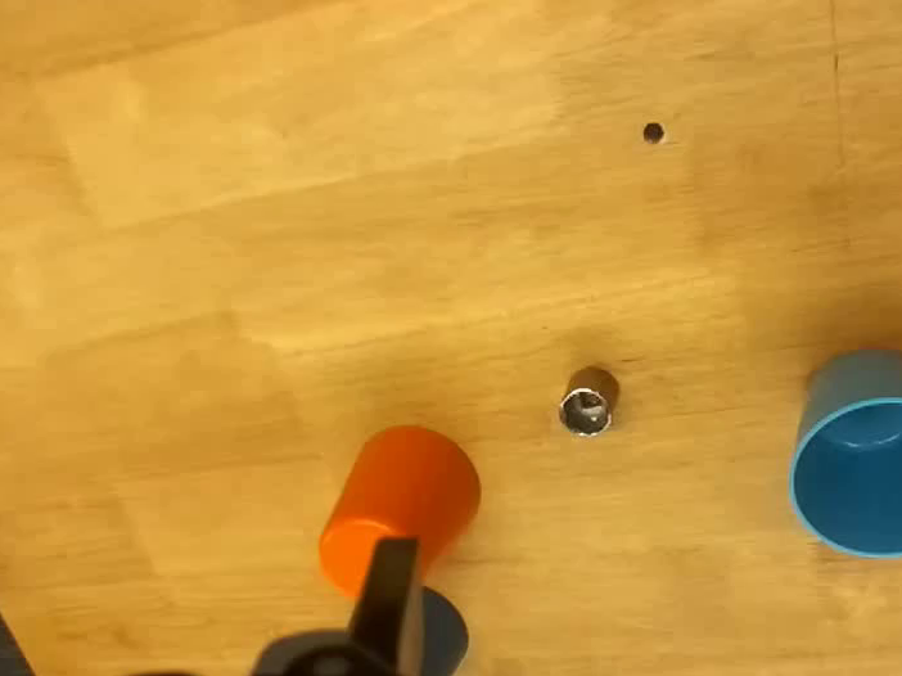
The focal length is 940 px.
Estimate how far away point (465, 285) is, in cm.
49.0
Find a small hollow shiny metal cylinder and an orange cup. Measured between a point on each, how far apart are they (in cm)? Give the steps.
Small hollow shiny metal cylinder: at (591, 390), depth ≈ 47.4 cm
Orange cup: at (409, 496), depth ≈ 48.4 cm
Offset in the image plane ≈ 10.7 cm
Depth offset = 48.4 - 47.4 = 1.0 cm
Distance = √(offset in the image plane² + depth offset²) = √(10.7² + 1.0²) = 10.7 cm
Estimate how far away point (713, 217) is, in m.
0.444
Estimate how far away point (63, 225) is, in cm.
52.9
